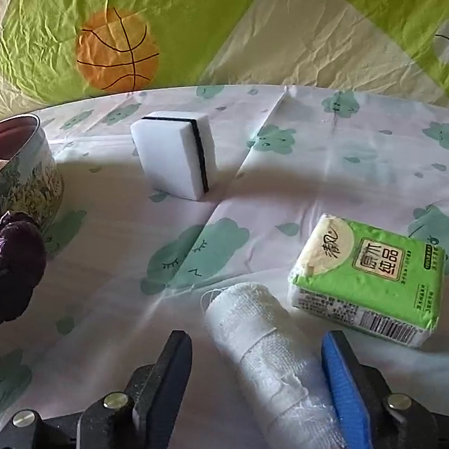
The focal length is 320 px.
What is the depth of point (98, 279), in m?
0.178
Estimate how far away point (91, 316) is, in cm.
16.0
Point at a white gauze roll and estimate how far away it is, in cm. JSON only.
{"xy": [278, 371], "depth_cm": 10.3}
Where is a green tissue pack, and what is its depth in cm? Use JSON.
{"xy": [366, 281], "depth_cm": 13.0}
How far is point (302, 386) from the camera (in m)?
0.099
